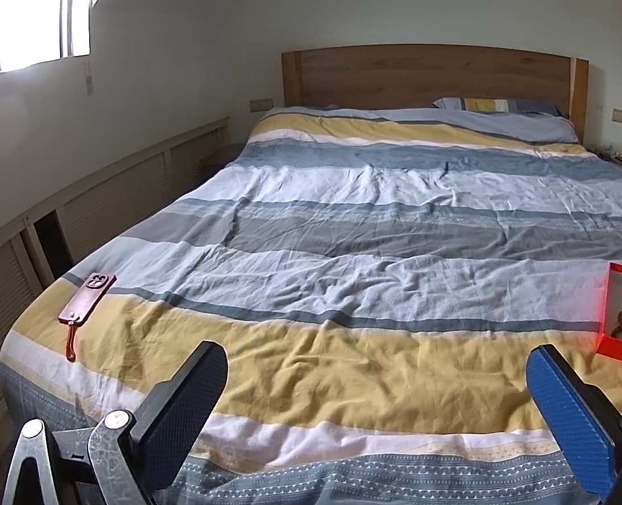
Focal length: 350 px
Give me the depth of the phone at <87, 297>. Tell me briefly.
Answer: The phone at <87, 297> sits about 63.8 cm away.
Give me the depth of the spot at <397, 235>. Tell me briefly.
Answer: The spot at <397, 235> sits about 72.5 cm away.
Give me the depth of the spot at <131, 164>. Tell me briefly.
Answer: The spot at <131, 164> sits about 153.3 cm away.
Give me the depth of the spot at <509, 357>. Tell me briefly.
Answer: The spot at <509, 357> sits about 39.3 cm away.
